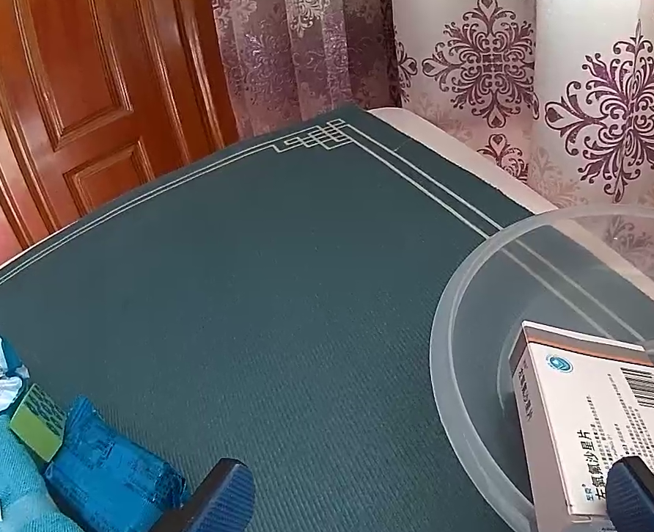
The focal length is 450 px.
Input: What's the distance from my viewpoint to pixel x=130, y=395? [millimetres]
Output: 241
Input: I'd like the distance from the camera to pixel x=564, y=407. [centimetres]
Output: 12.6
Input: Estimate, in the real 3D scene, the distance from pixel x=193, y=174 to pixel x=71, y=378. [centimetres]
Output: 25.6
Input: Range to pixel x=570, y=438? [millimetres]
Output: 114
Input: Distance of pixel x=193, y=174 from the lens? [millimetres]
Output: 458
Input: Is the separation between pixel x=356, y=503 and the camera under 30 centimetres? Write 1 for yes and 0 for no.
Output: 1
